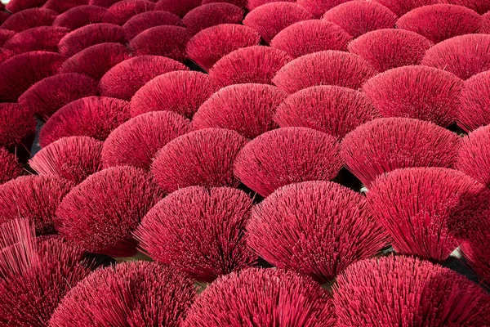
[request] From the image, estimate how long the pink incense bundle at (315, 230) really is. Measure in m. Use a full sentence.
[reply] Taking its longest dimension, the pink incense bundle at (315, 230) measures about 0.45 m.
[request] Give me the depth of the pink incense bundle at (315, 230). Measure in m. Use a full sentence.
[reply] Judging by eye, the pink incense bundle at (315, 230) is 2.33 m from the camera.
